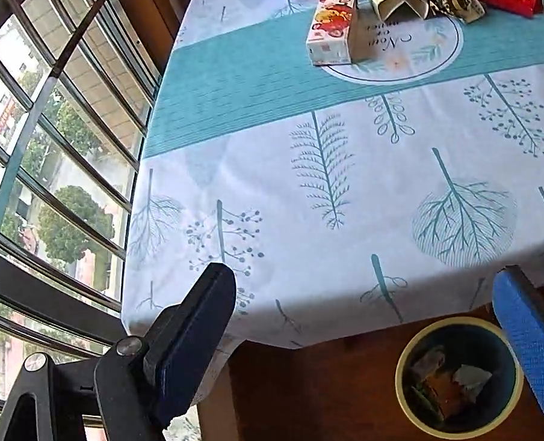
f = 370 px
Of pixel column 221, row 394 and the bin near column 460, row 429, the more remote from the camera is pixel column 221, row 394.
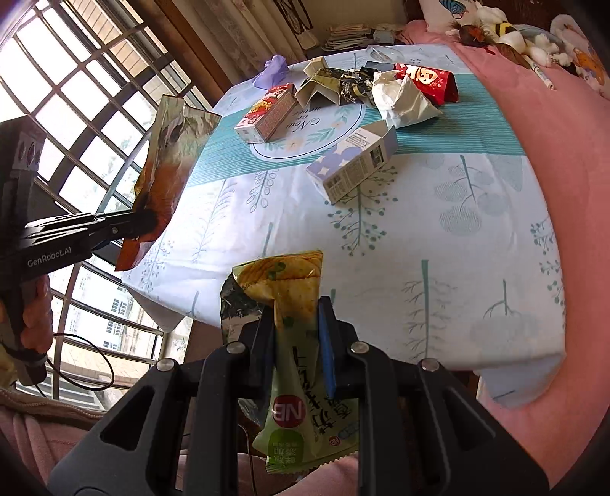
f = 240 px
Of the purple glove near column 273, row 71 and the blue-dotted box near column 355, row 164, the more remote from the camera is the purple glove.
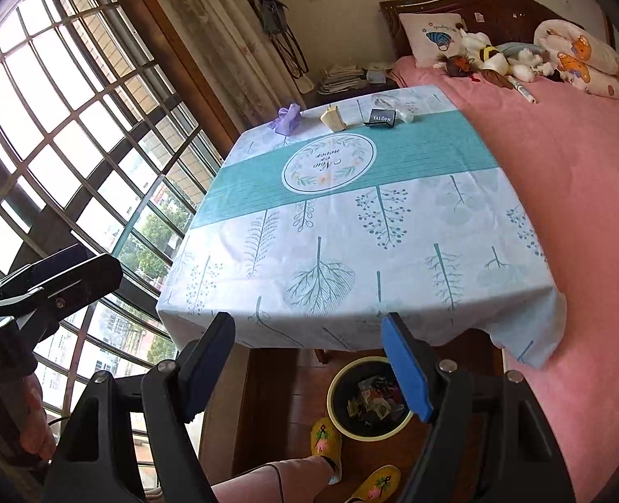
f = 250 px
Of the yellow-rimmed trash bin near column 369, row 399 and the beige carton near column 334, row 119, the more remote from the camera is the yellow-rimmed trash bin.
